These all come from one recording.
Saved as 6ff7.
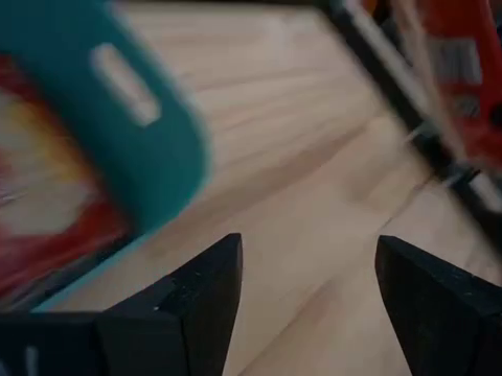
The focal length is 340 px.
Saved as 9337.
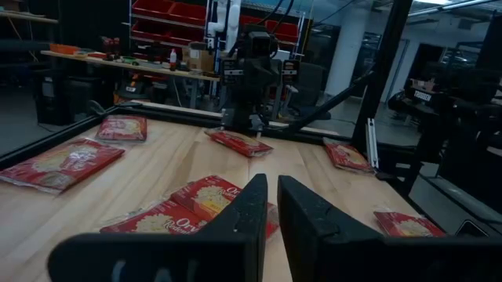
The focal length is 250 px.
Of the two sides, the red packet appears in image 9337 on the left.
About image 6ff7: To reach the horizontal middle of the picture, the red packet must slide right.
